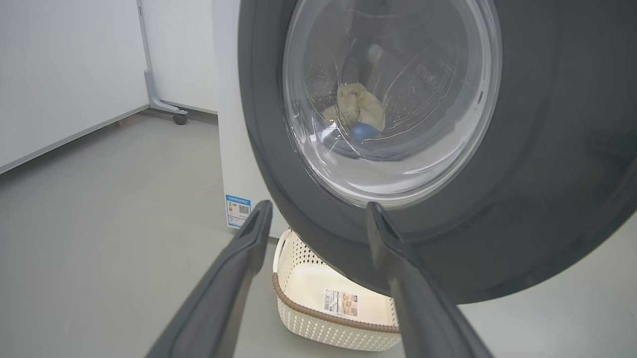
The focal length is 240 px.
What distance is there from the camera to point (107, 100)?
3.088 feet

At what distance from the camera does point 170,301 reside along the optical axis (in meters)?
0.500

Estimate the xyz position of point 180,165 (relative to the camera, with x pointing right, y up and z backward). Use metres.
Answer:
(-0.521, 0.026, -0.906)

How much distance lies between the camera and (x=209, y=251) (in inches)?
24.27

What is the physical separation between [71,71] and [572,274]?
178.4 cm

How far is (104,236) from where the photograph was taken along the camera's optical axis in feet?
1.993

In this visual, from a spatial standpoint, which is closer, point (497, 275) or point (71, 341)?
point (497, 275)

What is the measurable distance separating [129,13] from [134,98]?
347 mm

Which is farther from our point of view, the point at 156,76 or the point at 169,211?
the point at 156,76

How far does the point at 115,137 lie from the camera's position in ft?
3.322

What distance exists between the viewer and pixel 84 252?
0.562 metres

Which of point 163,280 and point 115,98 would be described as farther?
point 115,98

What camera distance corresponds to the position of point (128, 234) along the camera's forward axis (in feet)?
2.042

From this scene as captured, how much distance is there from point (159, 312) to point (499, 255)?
1.954 ft

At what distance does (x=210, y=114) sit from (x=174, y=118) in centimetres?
17.3

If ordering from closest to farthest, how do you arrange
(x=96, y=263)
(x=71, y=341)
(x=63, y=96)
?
1. (x=71, y=341)
2. (x=96, y=263)
3. (x=63, y=96)

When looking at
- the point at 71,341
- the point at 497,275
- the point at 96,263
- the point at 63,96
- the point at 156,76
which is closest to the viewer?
the point at 497,275

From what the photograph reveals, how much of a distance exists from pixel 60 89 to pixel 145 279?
2.443ft

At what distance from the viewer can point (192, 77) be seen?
1.073 metres

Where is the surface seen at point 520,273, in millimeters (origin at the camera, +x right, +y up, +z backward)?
(151, -76, -175)

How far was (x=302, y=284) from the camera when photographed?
571 millimetres

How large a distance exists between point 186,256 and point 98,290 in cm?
18.0

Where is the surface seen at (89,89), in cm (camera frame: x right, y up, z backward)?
(-85.5, 31.1, -86.0)
